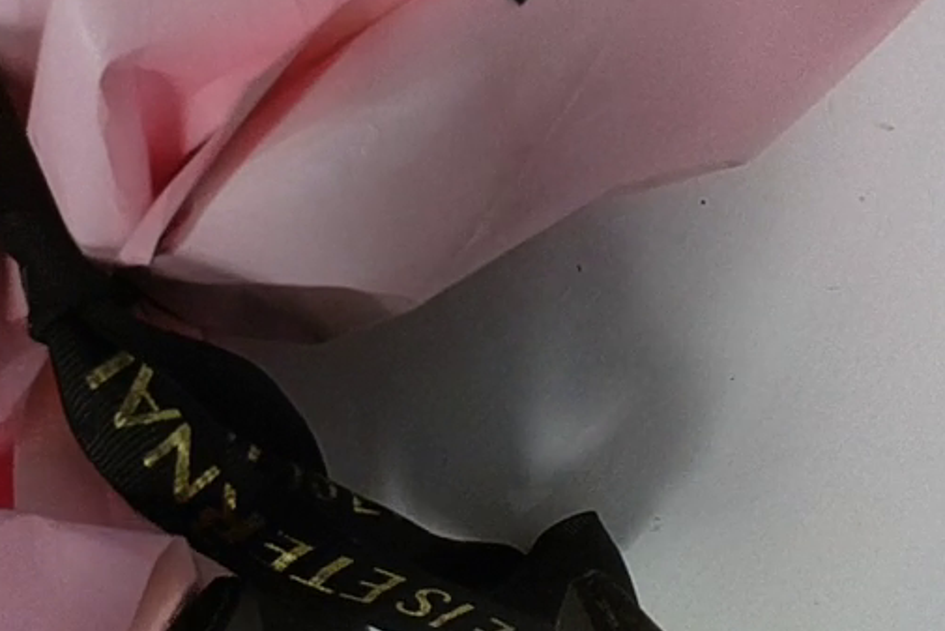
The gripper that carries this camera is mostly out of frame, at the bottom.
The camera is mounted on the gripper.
The approach-axis offset between the TCP and the light-pink paper at (290, 96) is 0.019 metres.
To aim directly at the light-pink paper at (290, 96), the end effector must shift, in its own camera frame, up.
The lateral shift required before the jaws line up with the light-pink paper at (290, 96) is 0.017 metres to the left.
